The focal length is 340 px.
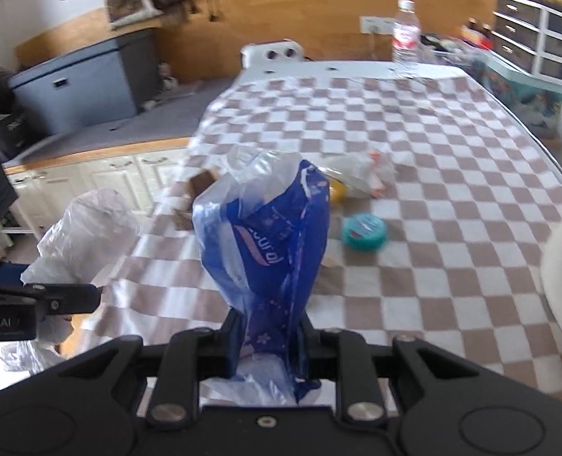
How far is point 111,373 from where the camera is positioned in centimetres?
6.6

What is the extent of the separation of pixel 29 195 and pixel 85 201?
5.763 ft

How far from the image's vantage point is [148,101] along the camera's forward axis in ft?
4.58

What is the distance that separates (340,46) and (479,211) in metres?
1.31

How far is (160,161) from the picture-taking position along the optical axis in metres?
1.26

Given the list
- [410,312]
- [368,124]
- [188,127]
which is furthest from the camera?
[188,127]

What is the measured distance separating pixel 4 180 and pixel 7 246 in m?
0.61

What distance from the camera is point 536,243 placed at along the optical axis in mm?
343

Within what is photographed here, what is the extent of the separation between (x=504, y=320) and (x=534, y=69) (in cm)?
111.0

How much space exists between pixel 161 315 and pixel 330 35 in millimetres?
1487

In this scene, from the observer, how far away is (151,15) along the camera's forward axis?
4.117 ft

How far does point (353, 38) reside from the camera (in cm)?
137.1

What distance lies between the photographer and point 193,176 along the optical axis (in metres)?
0.44

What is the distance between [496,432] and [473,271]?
0.34 meters

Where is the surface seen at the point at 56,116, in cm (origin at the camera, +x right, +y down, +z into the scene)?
(-111.0, -56.1, 133.1)

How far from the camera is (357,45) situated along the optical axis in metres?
1.39

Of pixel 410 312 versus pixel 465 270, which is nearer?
pixel 410 312

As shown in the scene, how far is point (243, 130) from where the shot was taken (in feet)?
2.02

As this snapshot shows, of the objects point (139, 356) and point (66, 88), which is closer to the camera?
point (139, 356)

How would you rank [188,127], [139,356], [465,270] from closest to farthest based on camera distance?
[139,356], [465,270], [188,127]

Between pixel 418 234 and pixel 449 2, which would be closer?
pixel 418 234

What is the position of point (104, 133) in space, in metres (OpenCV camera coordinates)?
(-0.752, -0.412, 1.262)

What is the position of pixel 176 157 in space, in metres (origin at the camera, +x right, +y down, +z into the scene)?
(-0.404, -0.276, 1.244)
